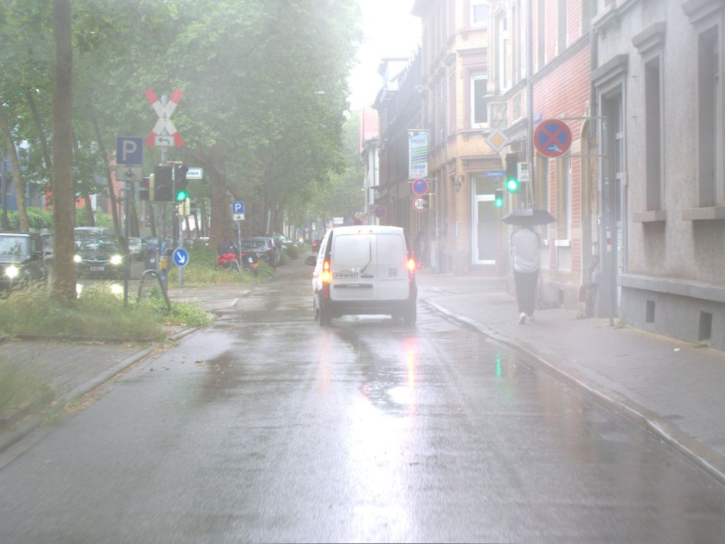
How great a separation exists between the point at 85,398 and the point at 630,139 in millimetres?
13428

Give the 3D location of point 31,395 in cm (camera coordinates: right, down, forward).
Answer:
(-269, 100, 1266)

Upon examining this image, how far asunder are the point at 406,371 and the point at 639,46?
7.28m

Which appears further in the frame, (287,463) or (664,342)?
(664,342)

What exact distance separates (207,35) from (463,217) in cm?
1113

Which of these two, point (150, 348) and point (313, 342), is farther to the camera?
point (313, 342)

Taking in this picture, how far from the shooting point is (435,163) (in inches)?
2560

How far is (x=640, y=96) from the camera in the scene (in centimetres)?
2306

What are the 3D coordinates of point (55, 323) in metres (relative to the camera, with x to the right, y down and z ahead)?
(-4.11, 0.69, 20.86)

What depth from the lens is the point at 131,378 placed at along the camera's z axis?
16940 millimetres

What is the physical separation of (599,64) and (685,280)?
298 inches

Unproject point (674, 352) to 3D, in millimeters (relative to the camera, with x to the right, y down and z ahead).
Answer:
(3639, 935, 18066)

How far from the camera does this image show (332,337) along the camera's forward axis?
78.0ft

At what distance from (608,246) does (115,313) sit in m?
8.40

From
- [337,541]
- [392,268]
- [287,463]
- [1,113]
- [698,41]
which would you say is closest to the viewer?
[337,541]

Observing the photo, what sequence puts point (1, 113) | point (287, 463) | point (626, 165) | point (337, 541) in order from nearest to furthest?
1. point (337, 541)
2. point (287, 463)
3. point (626, 165)
4. point (1, 113)

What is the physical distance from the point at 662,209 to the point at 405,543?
1444cm

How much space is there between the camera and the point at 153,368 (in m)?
17.8

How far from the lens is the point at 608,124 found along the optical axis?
25.6 metres

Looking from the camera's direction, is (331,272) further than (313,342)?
Yes

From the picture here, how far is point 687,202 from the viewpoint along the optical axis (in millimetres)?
19862

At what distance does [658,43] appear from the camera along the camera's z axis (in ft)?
69.9

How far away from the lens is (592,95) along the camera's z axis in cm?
2756
